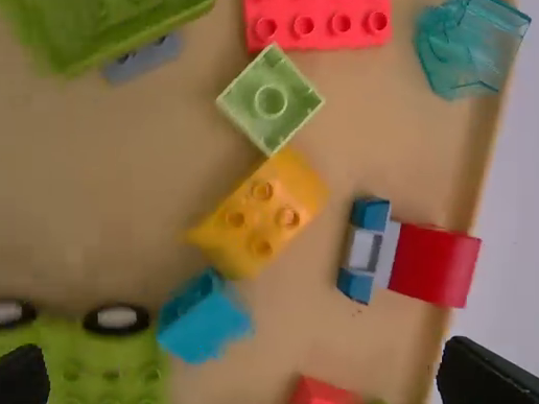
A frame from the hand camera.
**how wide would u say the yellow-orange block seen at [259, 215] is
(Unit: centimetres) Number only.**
3.3

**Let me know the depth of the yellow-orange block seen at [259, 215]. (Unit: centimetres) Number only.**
17.3

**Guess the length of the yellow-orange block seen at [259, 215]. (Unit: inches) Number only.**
2.4

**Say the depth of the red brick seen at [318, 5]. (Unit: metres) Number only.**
0.171

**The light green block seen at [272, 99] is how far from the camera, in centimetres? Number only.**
16.5

